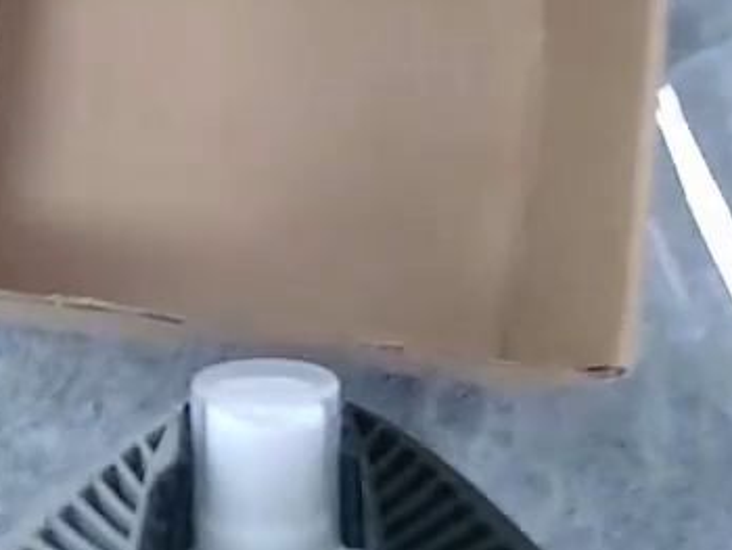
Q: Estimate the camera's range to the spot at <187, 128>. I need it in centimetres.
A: 25.8 centimetres
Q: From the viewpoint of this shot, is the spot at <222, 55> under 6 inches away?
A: no
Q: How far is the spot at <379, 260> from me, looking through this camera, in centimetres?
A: 26.4 centimetres
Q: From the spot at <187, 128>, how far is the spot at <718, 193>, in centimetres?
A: 15.2 centimetres
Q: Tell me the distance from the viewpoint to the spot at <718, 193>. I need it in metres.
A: 0.279 metres
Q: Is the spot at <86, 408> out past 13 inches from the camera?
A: no
